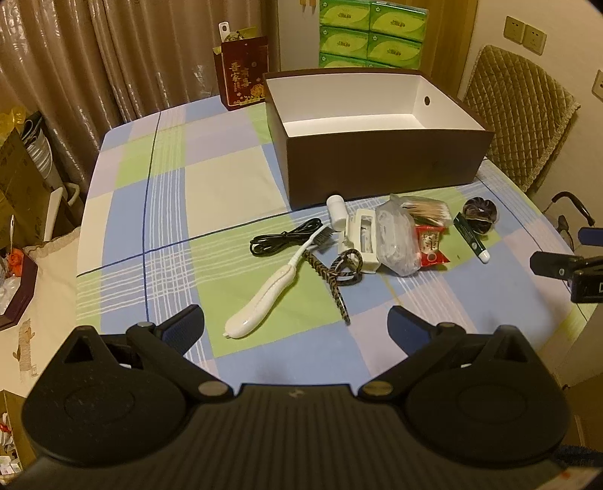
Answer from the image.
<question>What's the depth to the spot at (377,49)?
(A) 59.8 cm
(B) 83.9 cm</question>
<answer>A</answer>
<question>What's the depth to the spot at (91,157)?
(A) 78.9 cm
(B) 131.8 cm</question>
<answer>B</answer>
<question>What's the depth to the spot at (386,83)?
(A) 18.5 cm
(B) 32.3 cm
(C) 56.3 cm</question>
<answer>C</answer>
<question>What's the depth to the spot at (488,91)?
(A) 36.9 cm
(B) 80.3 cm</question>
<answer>B</answer>
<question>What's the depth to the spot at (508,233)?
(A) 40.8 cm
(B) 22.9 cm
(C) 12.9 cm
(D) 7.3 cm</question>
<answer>A</answer>
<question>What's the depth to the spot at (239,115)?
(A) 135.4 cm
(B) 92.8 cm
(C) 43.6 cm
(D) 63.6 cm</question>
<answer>D</answer>
